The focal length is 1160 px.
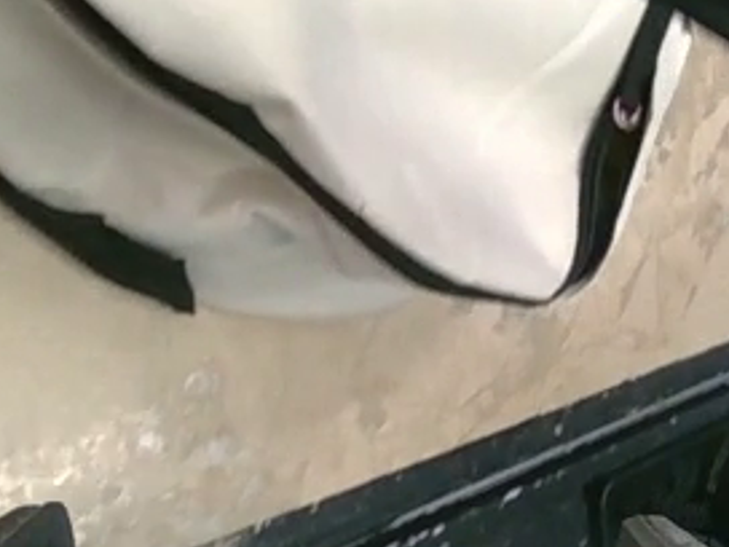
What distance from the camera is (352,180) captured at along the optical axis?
0.897ft

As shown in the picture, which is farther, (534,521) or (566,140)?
(534,521)

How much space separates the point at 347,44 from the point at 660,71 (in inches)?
7.22

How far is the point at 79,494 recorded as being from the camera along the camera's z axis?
0.347m

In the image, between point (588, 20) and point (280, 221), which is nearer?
point (280, 221)

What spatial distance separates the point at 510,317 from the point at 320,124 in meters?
0.225

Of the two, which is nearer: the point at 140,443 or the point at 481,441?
the point at 140,443

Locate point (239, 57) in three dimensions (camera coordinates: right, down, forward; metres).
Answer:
(-0.026, -0.046, 0.249)

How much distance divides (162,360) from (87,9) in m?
0.143

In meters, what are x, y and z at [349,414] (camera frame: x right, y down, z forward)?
(-0.005, 0.051, 0.415)

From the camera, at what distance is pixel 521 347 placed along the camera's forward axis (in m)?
0.473

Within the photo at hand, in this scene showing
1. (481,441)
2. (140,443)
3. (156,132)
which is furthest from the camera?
(481,441)

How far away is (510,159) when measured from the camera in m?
0.379

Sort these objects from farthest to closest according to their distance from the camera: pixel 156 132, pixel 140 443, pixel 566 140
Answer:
pixel 566 140 > pixel 140 443 > pixel 156 132

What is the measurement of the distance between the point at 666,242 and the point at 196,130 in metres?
0.290

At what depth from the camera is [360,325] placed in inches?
16.41

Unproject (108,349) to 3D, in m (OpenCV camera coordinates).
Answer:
(-0.077, 0.023, 0.351)

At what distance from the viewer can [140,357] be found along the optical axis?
0.358m

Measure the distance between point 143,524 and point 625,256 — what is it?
0.847 ft

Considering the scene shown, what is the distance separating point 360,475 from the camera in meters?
0.420

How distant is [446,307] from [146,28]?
0.737ft

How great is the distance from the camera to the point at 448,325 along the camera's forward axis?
0.446 metres

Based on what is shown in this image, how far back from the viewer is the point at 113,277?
13.42 inches
